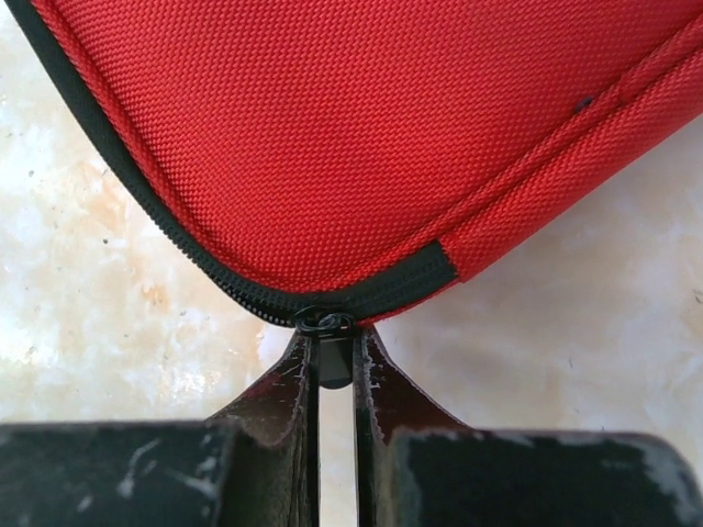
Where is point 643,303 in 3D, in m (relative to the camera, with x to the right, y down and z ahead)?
(0.118, 0.016, 0.190)

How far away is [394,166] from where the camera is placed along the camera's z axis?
11.6cm

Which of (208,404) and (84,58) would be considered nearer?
(84,58)

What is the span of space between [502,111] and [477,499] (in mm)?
101

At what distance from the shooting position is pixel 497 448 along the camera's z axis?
3.3 centimetres

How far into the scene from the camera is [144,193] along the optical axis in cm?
11.9

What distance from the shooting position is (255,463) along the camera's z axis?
0.039m

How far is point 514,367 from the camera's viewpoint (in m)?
0.197

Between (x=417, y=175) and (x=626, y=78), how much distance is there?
0.176ft

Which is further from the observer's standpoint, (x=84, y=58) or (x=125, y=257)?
(x=125, y=257)

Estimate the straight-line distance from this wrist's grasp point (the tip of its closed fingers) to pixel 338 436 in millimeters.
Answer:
79

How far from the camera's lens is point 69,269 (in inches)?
8.95

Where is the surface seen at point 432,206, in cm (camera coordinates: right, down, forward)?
(2.0, -1.4, 11.7)

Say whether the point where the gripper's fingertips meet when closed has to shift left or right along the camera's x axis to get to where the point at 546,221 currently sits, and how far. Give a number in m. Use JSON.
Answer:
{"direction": "right", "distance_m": 0.051}

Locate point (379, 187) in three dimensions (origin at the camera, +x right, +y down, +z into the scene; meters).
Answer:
(0.007, -0.019, 0.117)

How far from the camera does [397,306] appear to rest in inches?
4.69

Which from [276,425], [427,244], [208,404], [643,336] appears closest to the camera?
[276,425]

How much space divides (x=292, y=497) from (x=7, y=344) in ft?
0.795

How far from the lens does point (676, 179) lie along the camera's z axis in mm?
189

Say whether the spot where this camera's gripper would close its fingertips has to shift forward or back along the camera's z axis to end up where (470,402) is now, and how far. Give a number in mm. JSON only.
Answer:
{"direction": "forward", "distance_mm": 50}

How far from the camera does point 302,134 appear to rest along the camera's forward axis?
0.117 m

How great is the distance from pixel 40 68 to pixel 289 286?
20.4cm

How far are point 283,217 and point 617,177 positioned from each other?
14.8 cm

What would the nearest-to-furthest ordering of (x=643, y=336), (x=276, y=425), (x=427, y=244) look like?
(x=276, y=425) → (x=427, y=244) → (x=643, y=336)

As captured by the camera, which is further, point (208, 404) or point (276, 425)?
point (208, 404)

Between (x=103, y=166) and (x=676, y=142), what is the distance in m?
0.251

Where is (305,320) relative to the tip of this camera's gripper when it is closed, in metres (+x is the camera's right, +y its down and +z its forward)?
(-0.008, -0.007, -0.029)
